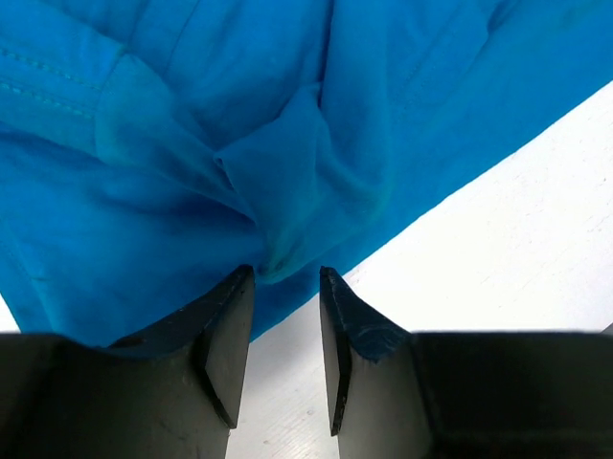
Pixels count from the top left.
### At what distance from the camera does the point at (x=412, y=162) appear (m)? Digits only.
0.181

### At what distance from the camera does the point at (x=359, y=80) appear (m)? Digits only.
0.140

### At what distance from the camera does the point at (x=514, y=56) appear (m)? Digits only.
0.172

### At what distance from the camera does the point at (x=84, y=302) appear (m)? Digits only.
0.160

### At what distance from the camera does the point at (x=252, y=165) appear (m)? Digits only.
0.118

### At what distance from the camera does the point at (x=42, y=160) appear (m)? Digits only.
0.139

